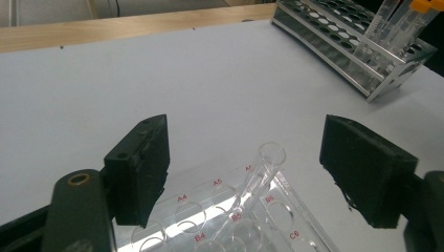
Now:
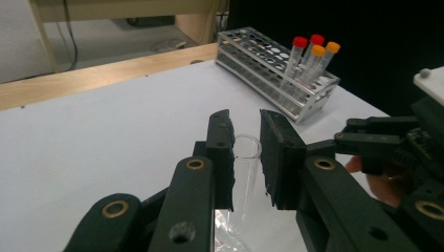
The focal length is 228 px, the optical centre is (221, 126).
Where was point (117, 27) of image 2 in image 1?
out of view
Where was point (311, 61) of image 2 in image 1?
[405, 20]
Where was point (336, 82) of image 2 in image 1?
[431, 54]
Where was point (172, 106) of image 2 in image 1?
[220, 64]
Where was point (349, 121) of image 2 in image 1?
moved
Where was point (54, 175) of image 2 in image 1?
[88, 123]
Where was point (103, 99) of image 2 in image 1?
[145, 48]
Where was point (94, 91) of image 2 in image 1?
[136, 39]
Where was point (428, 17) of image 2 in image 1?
out of view
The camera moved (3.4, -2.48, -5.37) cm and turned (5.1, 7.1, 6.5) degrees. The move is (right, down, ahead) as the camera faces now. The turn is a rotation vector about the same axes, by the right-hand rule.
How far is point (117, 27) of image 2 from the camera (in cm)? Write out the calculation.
Same point in image 1: out of view, so can't triangulate
Depth ≈ 206.3 cm
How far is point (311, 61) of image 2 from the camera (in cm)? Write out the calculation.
Same point in image 1: (405, 20)
Lens distortion: small
Without the rotation = (405, 20) rotated by (-5.1, -7.1, -6.5) degrees = (347, 35)
Shift in x = 347 − 311 = 36 px
Pixels from centre = 347 − 221 = 126 px
Depth = (focal length × move right − pixels from centre × move ahead) / shift = (228 × 3.4 − 126 × (-5.37)) / 36 = (775.2 − (-676.62)) / 36 = 1451.82 / 36 = 40.3 cm
